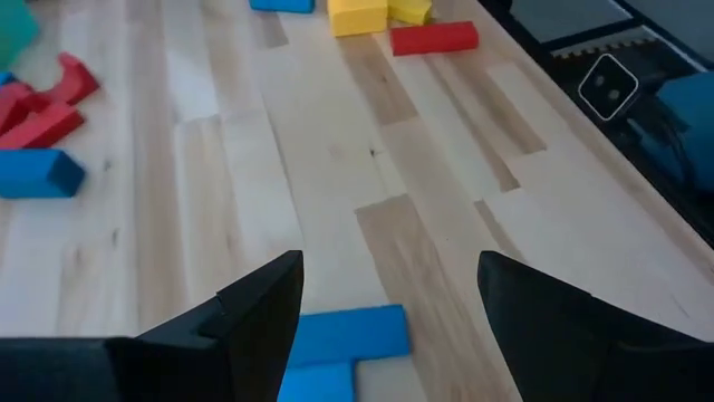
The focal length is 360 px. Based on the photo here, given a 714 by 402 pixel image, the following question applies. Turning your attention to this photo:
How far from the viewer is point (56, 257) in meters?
0.269

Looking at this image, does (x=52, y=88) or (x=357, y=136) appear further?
(x=52, y=88)

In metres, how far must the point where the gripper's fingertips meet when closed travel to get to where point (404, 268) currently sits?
0.151

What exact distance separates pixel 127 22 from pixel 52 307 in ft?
1.131

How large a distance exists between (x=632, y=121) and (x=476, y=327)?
0.220m

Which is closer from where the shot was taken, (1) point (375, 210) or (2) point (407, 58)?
(1) point (375, 210)

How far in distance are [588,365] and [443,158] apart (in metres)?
0.255

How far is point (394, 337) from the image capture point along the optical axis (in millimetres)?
219

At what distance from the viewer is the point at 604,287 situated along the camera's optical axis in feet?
0.802

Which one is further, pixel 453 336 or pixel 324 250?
pixel 324 250

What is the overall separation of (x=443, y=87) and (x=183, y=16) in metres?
0.324

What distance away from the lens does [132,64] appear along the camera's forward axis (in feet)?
1.266

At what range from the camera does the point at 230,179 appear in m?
0.302

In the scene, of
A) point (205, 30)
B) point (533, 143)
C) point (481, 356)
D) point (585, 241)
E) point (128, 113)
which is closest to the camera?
point (481, 356)

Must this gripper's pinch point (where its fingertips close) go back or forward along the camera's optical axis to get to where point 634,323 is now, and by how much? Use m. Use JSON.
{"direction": "back", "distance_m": 0.047}

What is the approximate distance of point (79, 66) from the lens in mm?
351

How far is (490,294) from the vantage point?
0.319ft

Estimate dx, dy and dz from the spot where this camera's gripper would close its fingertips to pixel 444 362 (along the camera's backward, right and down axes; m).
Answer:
(-0.114, 0.042, 0.079)

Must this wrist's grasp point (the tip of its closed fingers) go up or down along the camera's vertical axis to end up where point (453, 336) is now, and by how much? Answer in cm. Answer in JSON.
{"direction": "down", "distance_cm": 6.6}

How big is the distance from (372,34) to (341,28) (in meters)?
0.034

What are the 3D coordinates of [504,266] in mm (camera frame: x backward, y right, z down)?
(-91, 37, 16)

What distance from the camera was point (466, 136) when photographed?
12.53 inches

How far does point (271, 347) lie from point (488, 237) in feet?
0.724

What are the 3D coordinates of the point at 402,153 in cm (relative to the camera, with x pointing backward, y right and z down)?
(-31.1, 3.6, -4.4)

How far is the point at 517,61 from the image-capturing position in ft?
1.206

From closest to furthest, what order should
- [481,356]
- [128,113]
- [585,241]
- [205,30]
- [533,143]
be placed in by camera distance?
1. [481,356]
2. [585,241]
3. [533,143]
4. [128,113]
5. [205,30]

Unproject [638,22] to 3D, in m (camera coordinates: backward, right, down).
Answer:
(-1.713, 1.335, -0.870)
